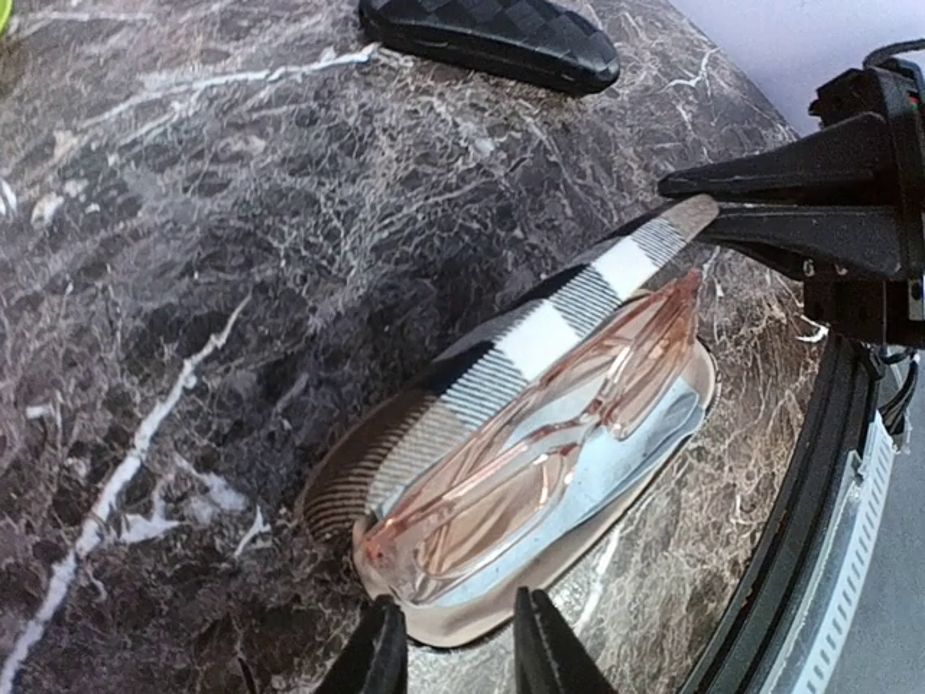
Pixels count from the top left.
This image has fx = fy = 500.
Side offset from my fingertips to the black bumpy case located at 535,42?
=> About 4.2 cm right, I think.
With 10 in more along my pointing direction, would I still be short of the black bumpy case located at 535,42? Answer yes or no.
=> No
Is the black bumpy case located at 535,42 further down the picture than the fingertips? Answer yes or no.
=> No.
